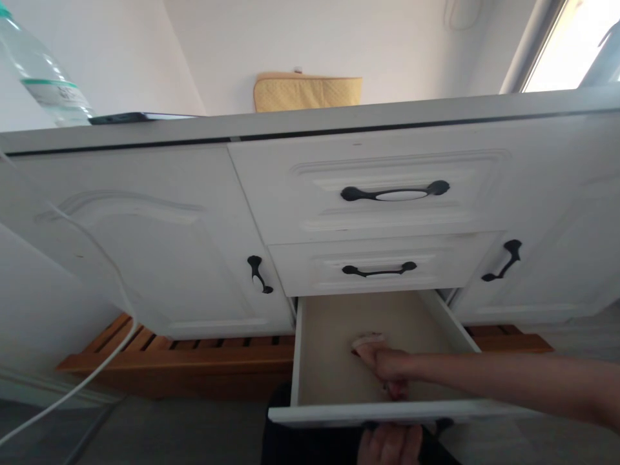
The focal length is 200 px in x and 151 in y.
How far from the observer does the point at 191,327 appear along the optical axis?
59.2 centimetres

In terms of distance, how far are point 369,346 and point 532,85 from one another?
7.941 ft

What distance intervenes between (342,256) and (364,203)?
14.5 centimetres

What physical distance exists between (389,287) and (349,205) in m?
0.31

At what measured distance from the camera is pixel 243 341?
65.7cm

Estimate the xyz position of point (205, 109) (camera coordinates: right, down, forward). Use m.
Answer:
(-0.993, -1.570, 1.921)

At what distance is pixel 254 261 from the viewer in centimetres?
37.3

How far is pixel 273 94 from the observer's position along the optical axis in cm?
168.0

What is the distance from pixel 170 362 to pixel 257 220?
72.4 cm

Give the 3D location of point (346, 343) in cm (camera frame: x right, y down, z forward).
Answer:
(8.8, 34.3, 47.5)

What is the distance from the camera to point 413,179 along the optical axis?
248mm

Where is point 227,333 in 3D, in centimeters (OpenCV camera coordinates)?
(-24.6, 39.9, 61.9)

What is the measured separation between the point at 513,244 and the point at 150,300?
78.0 centimetres

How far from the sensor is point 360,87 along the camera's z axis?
171.0cm

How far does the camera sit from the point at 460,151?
22.5 centimetres

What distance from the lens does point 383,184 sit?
0.829ft

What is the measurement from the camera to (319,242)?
0.34 metres

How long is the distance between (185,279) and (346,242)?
0.35 m
